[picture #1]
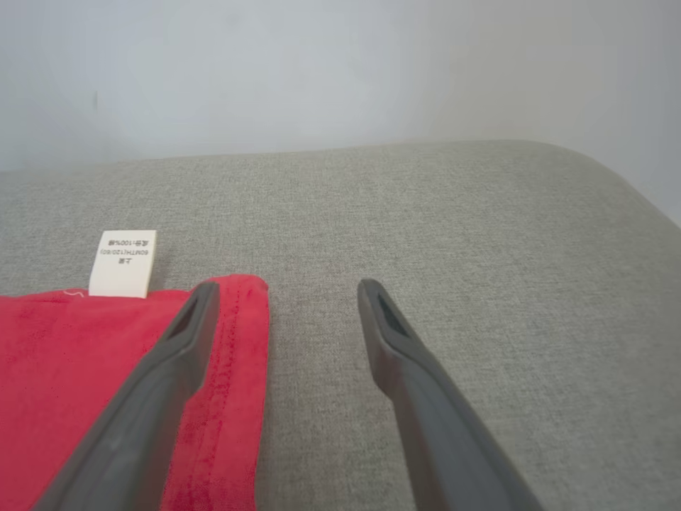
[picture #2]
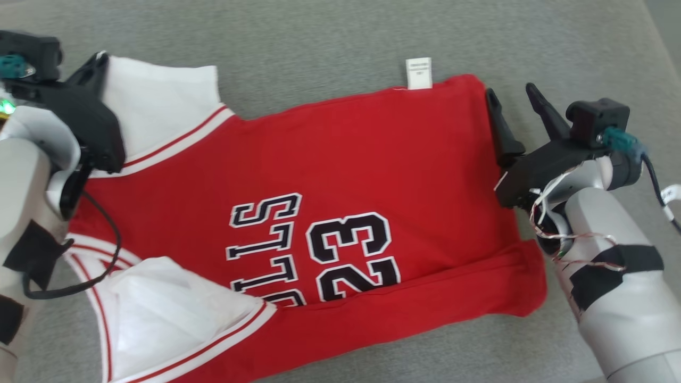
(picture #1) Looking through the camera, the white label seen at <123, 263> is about 6.2 inches away.
